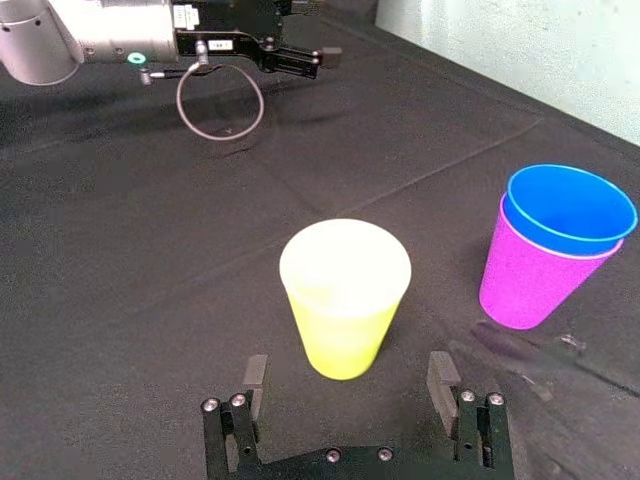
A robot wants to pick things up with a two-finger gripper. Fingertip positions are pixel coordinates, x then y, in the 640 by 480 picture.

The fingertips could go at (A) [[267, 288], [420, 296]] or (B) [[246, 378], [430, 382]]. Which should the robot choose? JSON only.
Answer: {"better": "A", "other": "slips"}

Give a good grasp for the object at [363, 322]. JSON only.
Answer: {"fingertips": [[266, 292], [421, 303]]}

